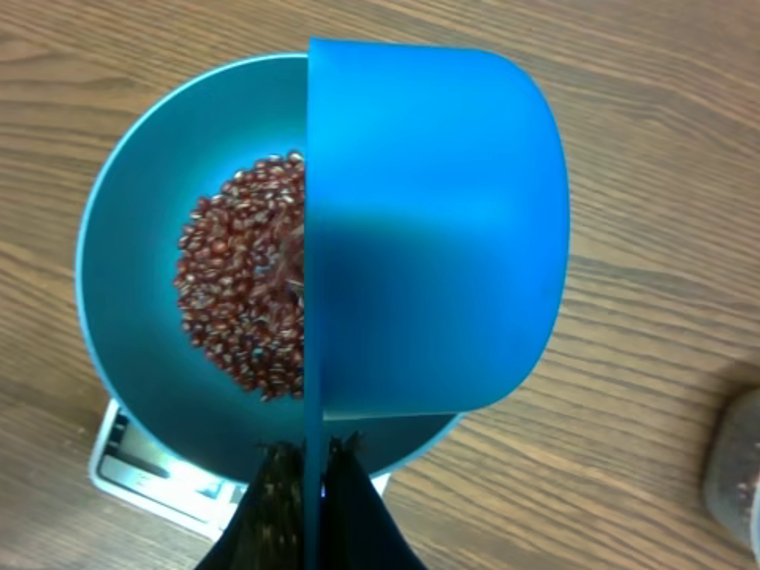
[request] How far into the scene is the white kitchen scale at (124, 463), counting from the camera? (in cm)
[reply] 27.6 cm
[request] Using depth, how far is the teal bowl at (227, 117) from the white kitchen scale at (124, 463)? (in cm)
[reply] 18.9 cm
